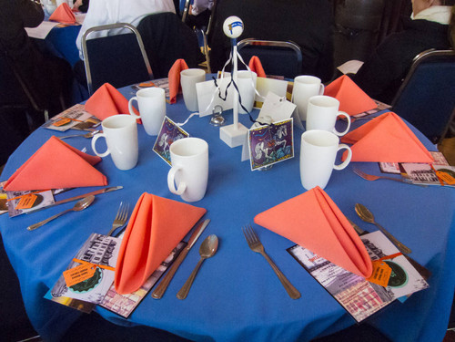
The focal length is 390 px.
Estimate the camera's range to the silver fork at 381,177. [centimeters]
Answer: The silver fork at 381,177 sits about 85.7 cm away.
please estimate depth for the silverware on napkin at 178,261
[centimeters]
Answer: Its depth is about 67.4 cm.
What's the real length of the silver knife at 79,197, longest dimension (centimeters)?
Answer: I'd say 20.8 cm.
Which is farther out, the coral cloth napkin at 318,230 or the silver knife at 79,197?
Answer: The silver knife, I'd say.
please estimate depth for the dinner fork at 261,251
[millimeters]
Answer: It's 689 mm away.
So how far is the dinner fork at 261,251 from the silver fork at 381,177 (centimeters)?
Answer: Estimated: 34.8 cm.
